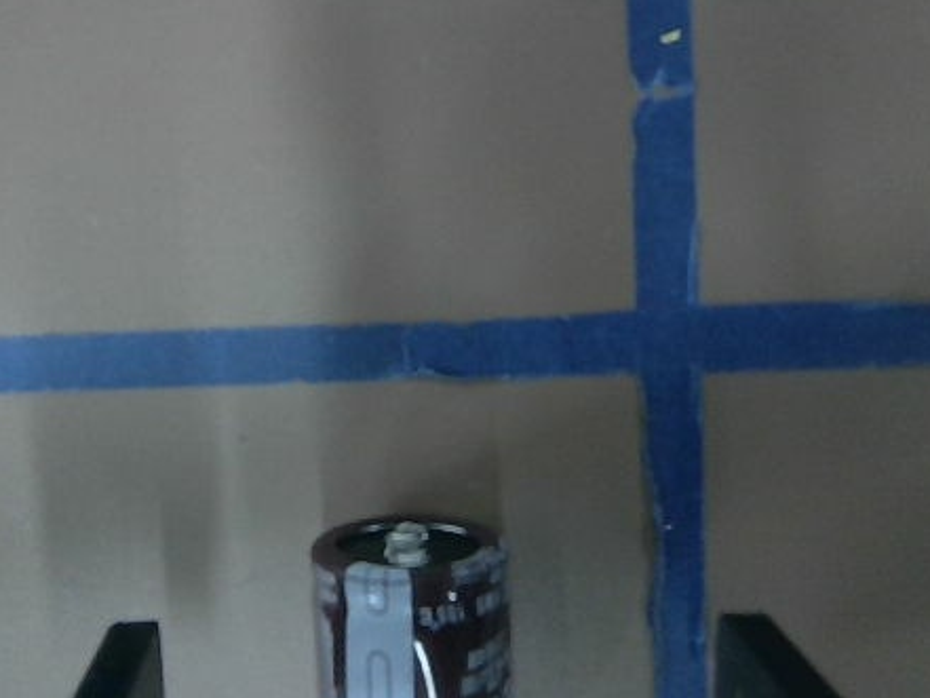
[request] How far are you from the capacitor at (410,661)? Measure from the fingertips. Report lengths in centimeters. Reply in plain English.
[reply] roughly 2.8 centimeters
